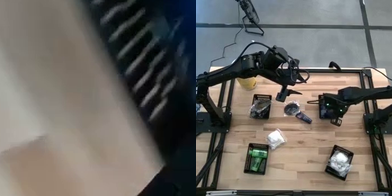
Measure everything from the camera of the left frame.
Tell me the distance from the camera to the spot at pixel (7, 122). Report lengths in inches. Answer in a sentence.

The distance between the lens and the spot at pixel (7, 122) is 8.0 inches.

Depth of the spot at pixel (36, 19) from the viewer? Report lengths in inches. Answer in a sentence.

The spot at pixel (36, 19) is at a depth of 7.2 inches.

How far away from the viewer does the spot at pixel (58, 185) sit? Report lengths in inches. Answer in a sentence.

The picture puts the spot at pixel (58, 185) at a depth of 8.4 inches.

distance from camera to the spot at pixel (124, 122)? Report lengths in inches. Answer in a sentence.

Looking through the camera, the spot at pixel (124, 122) is about 7.5 inches away.

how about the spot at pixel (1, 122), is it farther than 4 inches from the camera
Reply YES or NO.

YES

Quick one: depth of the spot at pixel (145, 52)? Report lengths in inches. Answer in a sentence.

The camera's distance to the spot at pixel (145, 52) comes out to 5.2 inches.

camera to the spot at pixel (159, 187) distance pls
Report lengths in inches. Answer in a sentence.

The camera is separated from the spot at pixel (159, 187) by 2.7 inches.

